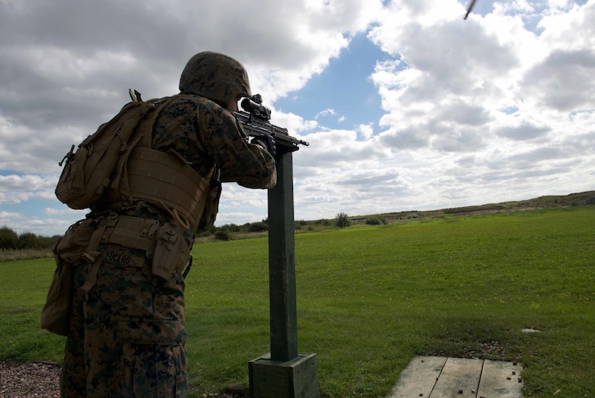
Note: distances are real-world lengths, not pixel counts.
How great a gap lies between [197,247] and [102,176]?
122ft

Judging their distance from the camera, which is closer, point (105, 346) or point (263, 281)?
point (105, 346)

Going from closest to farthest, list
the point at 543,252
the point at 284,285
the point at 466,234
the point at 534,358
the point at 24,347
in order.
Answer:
the point at 284,285
the point at 534,358
the point at 24,347
the point at 543,252
the point at 466,234

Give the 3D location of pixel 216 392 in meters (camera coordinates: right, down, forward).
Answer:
(-0.85, 2.03, 4.74)

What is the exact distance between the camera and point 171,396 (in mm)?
2234

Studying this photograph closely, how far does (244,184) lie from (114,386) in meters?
1.30

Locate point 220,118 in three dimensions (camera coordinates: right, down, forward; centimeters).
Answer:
(-44, -46, 258)

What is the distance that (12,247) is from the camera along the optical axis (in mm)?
40188

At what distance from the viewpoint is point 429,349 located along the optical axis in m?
5.75

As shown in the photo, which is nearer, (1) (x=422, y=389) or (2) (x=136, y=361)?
(2) (x=136, y=361)

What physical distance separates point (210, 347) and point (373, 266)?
44.1ft

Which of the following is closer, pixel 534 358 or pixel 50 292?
pixel 50 292

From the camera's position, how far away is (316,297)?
12594mm

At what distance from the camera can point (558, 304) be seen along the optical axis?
9.68 m

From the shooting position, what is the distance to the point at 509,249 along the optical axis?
21719 millimetres

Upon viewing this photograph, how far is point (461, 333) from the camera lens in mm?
6387

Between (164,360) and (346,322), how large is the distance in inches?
237

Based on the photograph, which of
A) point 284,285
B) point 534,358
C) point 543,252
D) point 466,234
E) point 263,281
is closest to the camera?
point 284,285

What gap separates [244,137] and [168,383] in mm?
1388

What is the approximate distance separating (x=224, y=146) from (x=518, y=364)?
14.0 ft

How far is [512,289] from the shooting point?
12.5m

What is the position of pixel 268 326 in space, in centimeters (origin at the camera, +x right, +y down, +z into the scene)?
(-49, 211, 748)

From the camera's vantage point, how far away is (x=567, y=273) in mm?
14078
